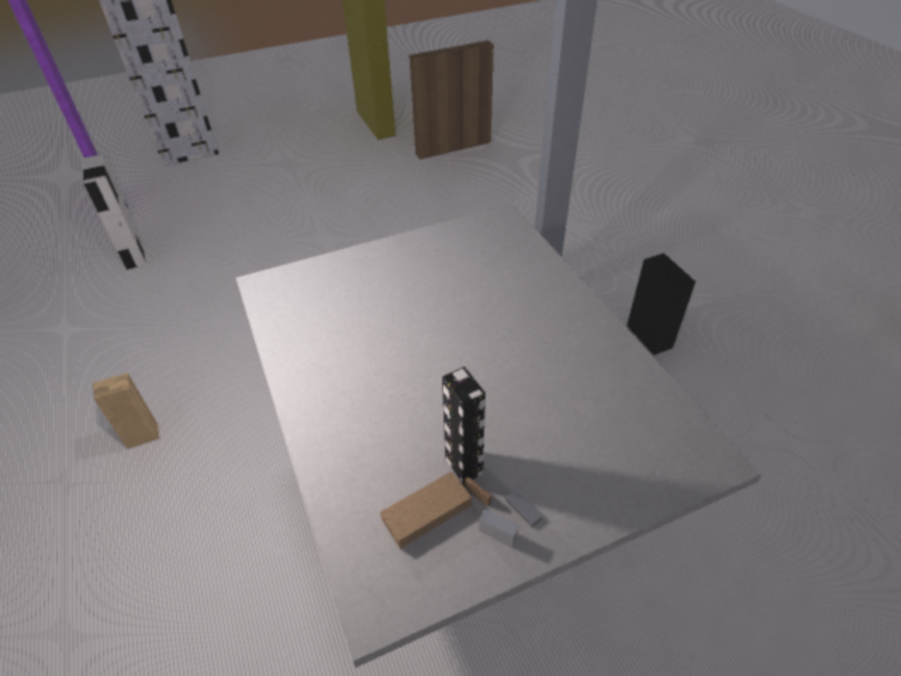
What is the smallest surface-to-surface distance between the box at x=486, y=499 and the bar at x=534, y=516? 1.1 inches.
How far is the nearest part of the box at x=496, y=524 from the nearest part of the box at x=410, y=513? 1.5 inches.
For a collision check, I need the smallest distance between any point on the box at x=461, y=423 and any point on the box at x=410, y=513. 0.4 inches.
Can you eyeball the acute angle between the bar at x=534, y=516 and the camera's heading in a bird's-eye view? 38 degrees.
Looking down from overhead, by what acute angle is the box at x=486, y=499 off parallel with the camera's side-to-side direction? 44 degrees.
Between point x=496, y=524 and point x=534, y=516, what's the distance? 3.4 inches.
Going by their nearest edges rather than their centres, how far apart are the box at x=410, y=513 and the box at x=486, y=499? 0.4 inches.
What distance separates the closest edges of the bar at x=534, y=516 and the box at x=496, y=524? 1.3 inches.
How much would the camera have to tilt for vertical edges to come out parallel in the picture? 45 degrees.
